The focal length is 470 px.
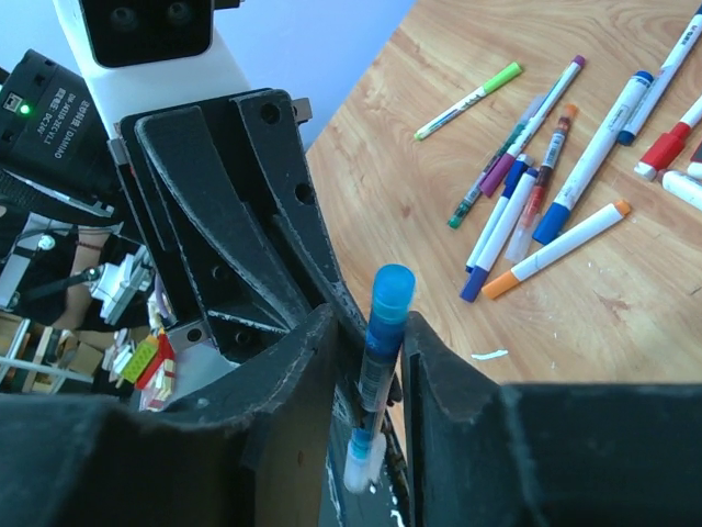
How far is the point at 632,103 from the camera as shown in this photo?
0.321m

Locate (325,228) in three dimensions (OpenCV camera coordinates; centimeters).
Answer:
(-0.9, -1.3, 17.6)

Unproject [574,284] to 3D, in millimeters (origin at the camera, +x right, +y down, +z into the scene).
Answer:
(156, 15, 317)

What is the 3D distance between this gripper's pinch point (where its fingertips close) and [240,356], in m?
0.072

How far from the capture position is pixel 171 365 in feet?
2.979

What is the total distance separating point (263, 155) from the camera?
17.5cm

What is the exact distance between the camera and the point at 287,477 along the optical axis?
82 millimetres

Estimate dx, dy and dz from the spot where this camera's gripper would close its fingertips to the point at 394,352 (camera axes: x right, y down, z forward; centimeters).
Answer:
(0.6, 0.7, -2.3)

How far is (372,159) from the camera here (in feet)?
2.040

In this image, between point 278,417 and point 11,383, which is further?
point 11,383

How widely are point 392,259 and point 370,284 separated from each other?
0.038 m

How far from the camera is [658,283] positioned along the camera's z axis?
272 millimetres

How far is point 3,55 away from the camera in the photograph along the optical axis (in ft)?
2.321

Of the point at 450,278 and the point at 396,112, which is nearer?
the point at 450,278

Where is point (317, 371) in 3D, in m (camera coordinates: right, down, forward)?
(-0.008, 0.026, 0.112)

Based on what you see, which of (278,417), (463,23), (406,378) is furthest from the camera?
(463,23)

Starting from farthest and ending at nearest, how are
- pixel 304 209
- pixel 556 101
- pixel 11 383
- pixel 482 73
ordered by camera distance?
pixel 11 383
pixel 482 73
pixel 556 101
pixel 304 209

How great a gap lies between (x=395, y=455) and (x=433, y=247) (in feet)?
0.628

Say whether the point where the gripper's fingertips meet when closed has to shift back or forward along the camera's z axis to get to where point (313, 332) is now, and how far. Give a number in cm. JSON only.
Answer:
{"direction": "back", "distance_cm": 3.1}

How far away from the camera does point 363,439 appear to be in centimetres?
16.1

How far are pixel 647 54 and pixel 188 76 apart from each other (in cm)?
34.1

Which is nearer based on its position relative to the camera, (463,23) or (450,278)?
(450,278)

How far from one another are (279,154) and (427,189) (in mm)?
343

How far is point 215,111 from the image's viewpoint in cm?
17.7

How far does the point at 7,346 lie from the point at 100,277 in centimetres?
318.6

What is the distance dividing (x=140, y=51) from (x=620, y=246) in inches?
11.53

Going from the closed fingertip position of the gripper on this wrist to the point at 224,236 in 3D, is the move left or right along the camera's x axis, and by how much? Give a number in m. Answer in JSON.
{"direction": "left", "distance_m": 0.048}
